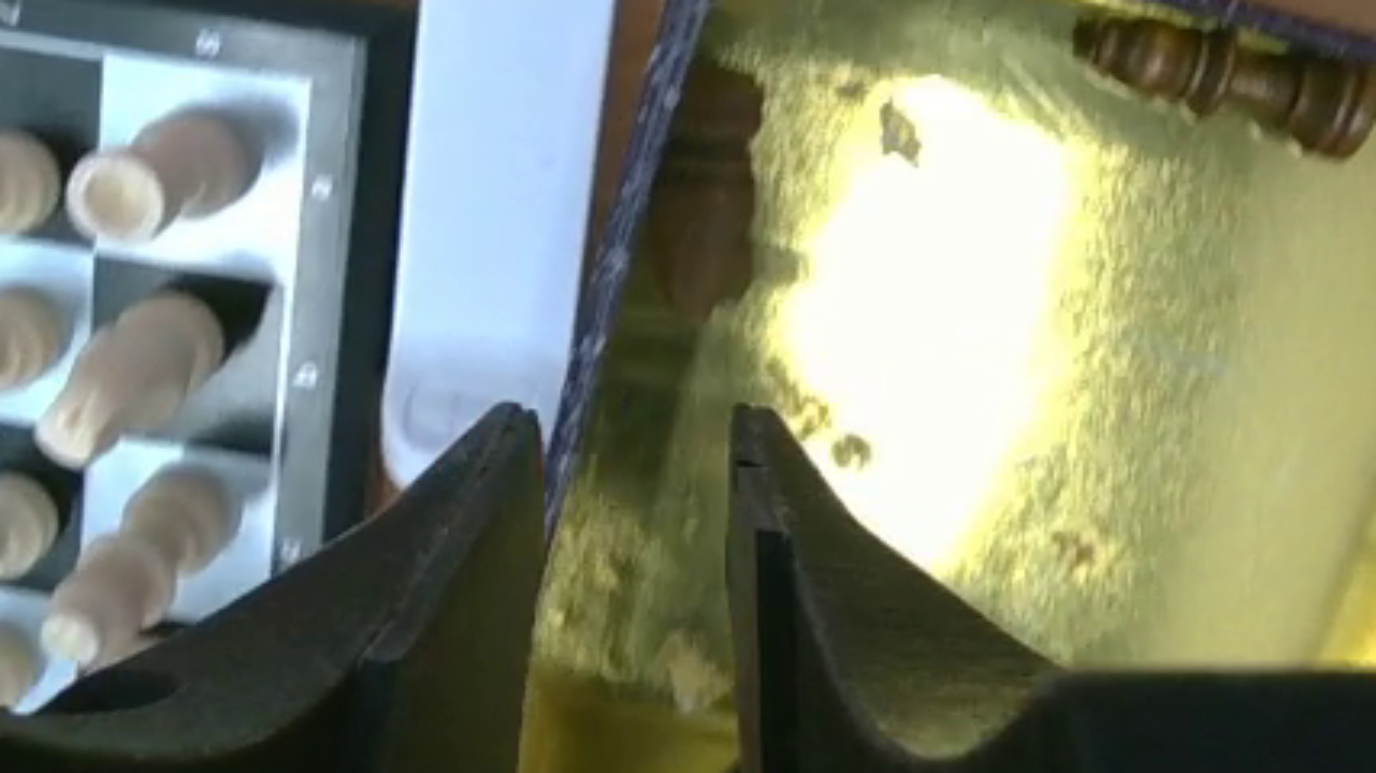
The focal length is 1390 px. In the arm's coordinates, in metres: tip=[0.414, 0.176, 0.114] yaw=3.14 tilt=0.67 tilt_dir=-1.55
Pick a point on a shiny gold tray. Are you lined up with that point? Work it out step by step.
Shiny gold tray: pixel (1300, 346)
Spot straight below the gripper: (664, 282)
Gap right in the picture ≈ 0.108 m
Gap up in the picture ≈ -0.012 m
Picture right, in the arm's axes = (cos(yaw), sin(yaw)) = (cos(3.14), sin(3.14)) = (-1.000, 0.002)
Picture up, in the arm's axes = (-sin(yaw), cos(yaw)) = (-0.002, -1.000)
Move = gap right * picture right + gap up * picture up = 0.108 * (-1.000, 0.002) + (-0.012) * (-0.002, -1.000) = (-0.108, 0.012) m
Target = tip + move = (0.414, 0.176) + (-0.108, 0.012) = (0.306, 0.188) m
Length of the move = sqrt((-0.108)^2 + 0.012^2) = 0.109 m
Lined up (within 0.02 m)? 0.109 >= 0.02, so no
